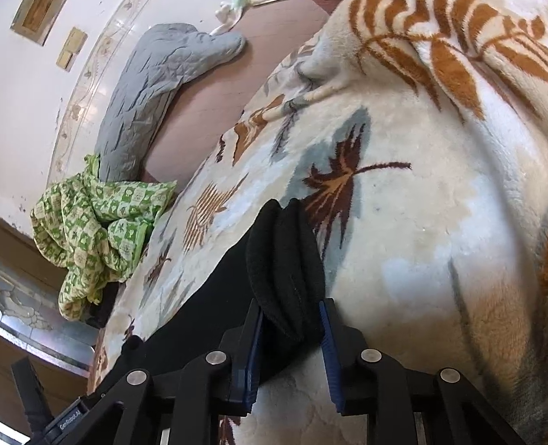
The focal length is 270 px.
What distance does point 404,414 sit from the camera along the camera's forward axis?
4.7 centimetres

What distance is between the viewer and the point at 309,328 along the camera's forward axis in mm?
112

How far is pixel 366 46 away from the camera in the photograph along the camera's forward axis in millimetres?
139

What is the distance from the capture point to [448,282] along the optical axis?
8.0cm

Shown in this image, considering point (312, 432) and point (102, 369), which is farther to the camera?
point (102, 369)

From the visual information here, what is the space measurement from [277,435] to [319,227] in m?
0.12

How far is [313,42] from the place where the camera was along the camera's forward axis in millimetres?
434

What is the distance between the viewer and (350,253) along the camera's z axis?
130 mm

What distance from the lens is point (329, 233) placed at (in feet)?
0.50

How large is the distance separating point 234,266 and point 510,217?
0.17 m

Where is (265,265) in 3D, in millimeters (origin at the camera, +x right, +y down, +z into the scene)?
(-4, 22, 134)

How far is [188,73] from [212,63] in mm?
63

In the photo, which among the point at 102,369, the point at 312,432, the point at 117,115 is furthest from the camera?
the point at 117,115

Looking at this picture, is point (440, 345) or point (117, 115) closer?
point (440, 345)

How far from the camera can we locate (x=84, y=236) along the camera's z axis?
60.0 centimetres

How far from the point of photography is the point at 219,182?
16.04 inches

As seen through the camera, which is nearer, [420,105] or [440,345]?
[440,345]

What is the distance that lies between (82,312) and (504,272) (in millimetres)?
1105

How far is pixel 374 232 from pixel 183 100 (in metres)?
0.63

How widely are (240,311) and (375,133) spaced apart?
0.15 meters

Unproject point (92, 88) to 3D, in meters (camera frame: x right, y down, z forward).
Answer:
(-0.704, -0.526, 0.756)

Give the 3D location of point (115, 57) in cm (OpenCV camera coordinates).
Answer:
(-58.1, -60.4, 70.4)

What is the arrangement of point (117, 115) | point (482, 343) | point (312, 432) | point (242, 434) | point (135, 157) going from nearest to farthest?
point (482, 343), point (312, 432), point (242, 434), point (117, 115), point (135, 157)
